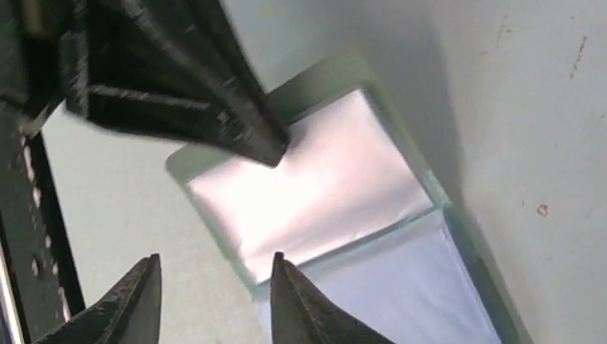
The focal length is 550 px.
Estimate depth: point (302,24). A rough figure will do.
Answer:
10 inches
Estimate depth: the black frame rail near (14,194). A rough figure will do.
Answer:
13 inches
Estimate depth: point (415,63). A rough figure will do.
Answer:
9 inches
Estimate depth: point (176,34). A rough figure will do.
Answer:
7 inches
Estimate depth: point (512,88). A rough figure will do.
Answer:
9 inches
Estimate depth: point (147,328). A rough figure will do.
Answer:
4 inches
